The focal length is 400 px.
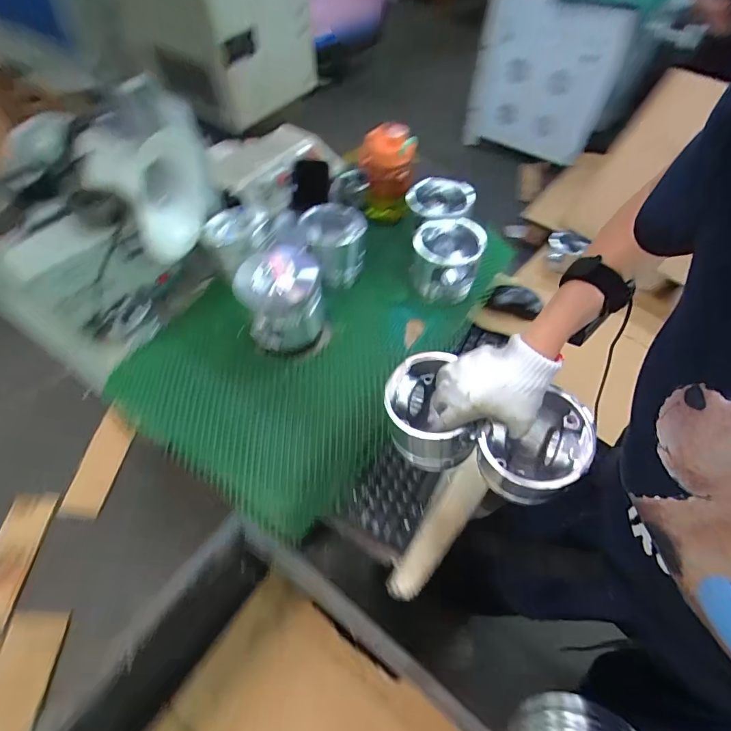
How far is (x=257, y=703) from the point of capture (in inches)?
26.46

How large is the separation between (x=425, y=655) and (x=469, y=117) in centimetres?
237.9

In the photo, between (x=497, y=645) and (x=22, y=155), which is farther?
(x=497, y=645)

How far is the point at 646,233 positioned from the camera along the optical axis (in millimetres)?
312

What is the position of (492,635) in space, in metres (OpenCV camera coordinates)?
(0.363, 0.771, 1.120)

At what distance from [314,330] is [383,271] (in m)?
0.256

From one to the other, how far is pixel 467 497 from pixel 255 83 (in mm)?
544

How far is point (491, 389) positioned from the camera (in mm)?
386

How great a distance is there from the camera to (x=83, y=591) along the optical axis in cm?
120.8

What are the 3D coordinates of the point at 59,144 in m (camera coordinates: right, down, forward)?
(-0.479, -0.346, 0.626)

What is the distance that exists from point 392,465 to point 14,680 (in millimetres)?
1285

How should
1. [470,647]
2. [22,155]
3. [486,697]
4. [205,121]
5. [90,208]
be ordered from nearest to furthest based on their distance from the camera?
[205,121], [90,208], [22,155], [486,697], [470,647]

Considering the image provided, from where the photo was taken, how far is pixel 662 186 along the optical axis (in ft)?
0.997

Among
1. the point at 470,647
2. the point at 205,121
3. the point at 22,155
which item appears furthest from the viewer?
the point at 470,647

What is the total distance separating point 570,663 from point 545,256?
1.211m

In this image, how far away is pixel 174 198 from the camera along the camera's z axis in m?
0.617

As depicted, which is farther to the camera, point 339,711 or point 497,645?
point 497,645

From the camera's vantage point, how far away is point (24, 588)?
1128 millimetres

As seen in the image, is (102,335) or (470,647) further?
(470,647)

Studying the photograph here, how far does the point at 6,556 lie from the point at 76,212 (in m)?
1.110

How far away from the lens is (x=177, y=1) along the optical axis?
0.273 metres

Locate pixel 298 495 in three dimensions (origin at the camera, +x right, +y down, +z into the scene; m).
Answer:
(-0.101, 0.195, 0.591)

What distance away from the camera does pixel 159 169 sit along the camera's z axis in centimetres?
58.2
